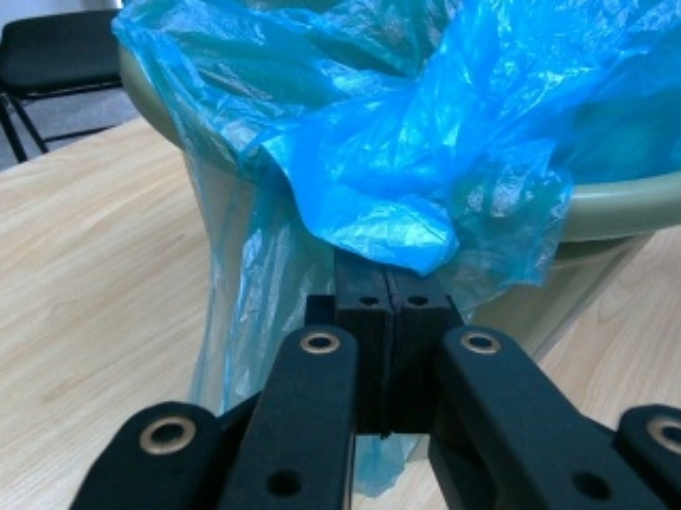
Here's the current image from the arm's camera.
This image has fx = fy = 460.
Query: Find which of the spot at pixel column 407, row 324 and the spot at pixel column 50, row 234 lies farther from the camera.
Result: spot at pixel column 50, row 234
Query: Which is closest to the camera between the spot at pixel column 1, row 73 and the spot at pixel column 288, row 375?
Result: spot at pixel column 288, row 375
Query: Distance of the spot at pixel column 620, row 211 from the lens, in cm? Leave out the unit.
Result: 10.6
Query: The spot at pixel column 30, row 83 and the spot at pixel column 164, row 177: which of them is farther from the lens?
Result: spot at pixel column 30, row 83
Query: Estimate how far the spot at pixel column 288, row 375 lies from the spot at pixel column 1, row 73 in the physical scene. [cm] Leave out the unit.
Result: 116.8
